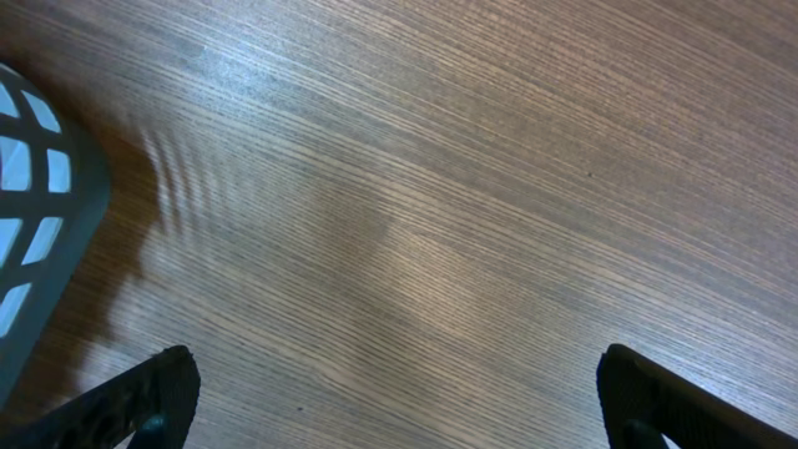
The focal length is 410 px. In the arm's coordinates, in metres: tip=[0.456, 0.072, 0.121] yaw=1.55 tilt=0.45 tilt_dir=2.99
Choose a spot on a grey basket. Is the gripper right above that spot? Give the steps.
Grey basket: pixel (54, 167)
Where the gripper would land: (383, 284)
Offset right in the image ~ -0.136 m
Offset up in the image ~ 0.055 m
Image right, in the arm's axes = (cos(yaw), sin(yaw)) = (cos(1.55), sin(1.55)) = (0.021, 1.000)
Image up, in the arm's axes = (-sin(yaw), cos(yaw)) = (-1.000, 0.021)
Move = offset right * image right + offset up * image up = -0.136 * (0.021, 1.000) + 0.055 * (-1.000, 0.021) = (-0.058, -0.135) m
New position = tip + move = (0.456, 0.072) + (-0.058, -0.135) = (0.398, -0.063) m
Distance to move = sqrt((-0.058)**2 + (-0.135)**2) = 0.147 m
Lined up (within 0.02 m)? 0.147 >= 0.02, so no
